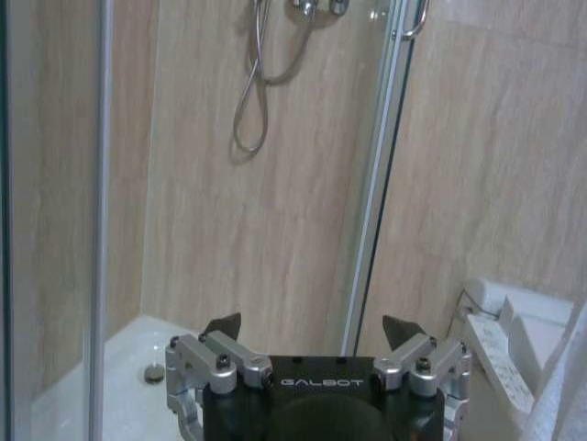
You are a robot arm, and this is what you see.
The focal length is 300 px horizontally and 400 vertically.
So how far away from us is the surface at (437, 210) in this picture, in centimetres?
107.1
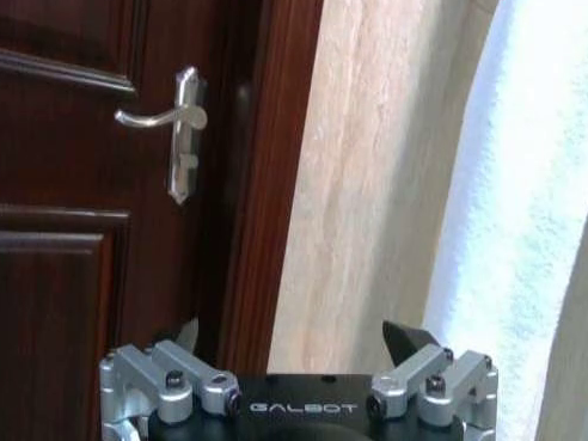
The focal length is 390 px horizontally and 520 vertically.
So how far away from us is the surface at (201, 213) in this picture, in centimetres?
59.9
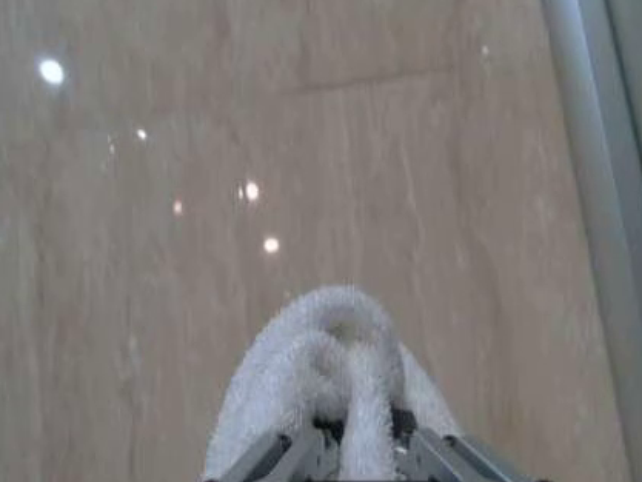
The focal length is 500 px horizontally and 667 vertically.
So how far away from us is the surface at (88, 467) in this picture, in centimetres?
35.0
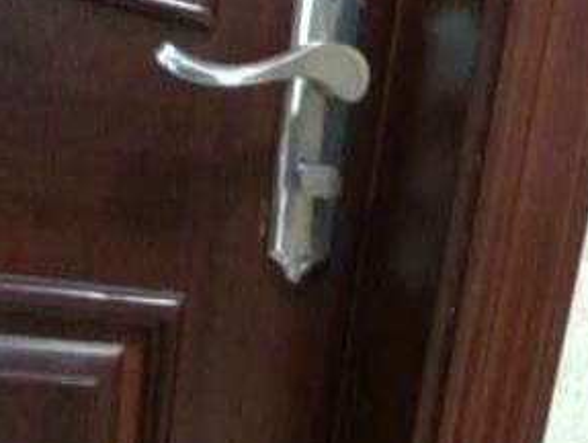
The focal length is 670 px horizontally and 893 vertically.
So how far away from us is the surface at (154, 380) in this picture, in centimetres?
42.6
